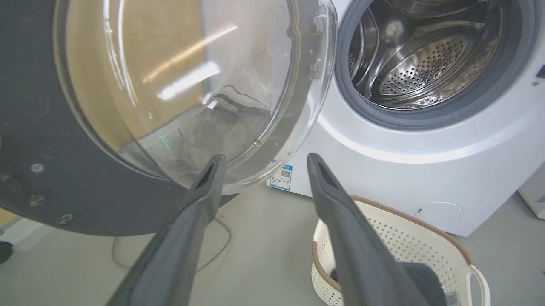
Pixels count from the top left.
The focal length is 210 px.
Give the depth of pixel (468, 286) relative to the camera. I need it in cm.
Its depth is about 35.3 centimeters.
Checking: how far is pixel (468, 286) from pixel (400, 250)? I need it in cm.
~16.1 centimeters
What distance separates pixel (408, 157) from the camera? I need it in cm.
I'd say 49.8 centimeters.
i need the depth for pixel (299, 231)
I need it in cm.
About 60.6 centimeters from the camera.
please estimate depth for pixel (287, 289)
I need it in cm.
Depth: 48.1 centimeters.
